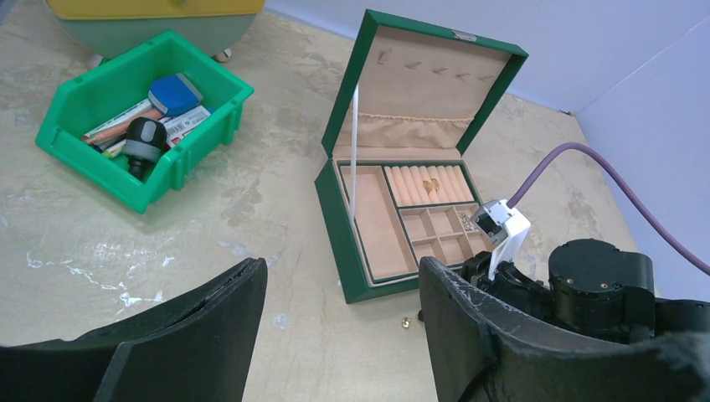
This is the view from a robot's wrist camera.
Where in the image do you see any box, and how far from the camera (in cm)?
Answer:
(336,218), 43.9 cm
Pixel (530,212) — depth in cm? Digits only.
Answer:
66.5
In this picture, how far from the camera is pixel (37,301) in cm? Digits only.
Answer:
31.1
